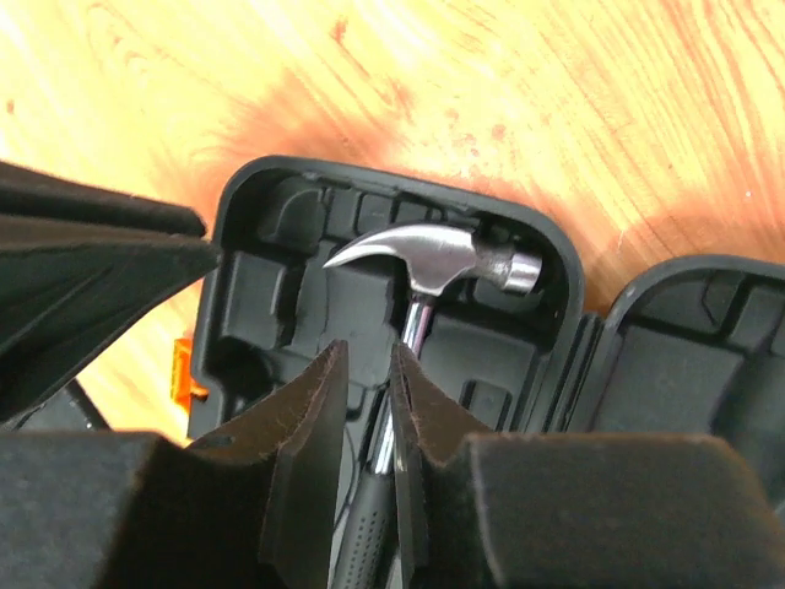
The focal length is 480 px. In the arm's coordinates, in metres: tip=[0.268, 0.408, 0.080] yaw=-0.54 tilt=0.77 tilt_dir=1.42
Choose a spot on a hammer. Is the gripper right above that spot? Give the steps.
Hammer: at (439, 254)
Spot straight below the gripper: (401, 329)
Error right in the picture ≈ 0.014 m
Error up in the picture ≈ 0.028 m
Picture right, in the arm's axes = (cos(yaw), sin(yaw)) = (cos(-0.54), sin(-0.54)) = (0.858, -0.514)
Picture up, in the arm's axes = (-sin(yaw), cos(yaw)) = (0.514, 0.858)
Move = error right × picture right + error up × picture up = 0.014 × (0.858, -0.514) + 0.028 × (0.514, 0.858) = (0.026, 0.017) m
Target = tip + move = (0.268, 0.408) + (0.026, 0.017) = (0.294, 0.425) m
Distance to move = √(0.026² + 0.017²) = 0.031 m
Lined up (within 0.02 m)? 0.031 ≥ 0.02, so no
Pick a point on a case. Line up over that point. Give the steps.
Case: at (685, 356)
Spot straight below the gripper: (401, 329)
Error right in the picture ≈ 0.095 m
Error up in the picture ≈ -0.003 m
Picture right, in the arm's axes = (cos(yaw), sin(yaw)) = (cos(-0.54), sin(-0.54)) = (0.858, -0.514)
Picture up, in the arm's axes = (-sin(yaw), cos(yaw)) = (0.514, 0.858)
Move = error right × picture right + error up × picture up = 0.095 × (0.858, -0.514) + (-0.003) × (0.514, 0.858) = (0.080, -0.051) m
Target = tip + move = (0.268, 0.408) + (0.080, -0.051) = (0.348, 0.357) m
Distance to move = √(0.080² + (-0.051)²) = 0.095 m
Lined up before the move (within 0.02 m)? 0.095 ≥ 0.02, so no
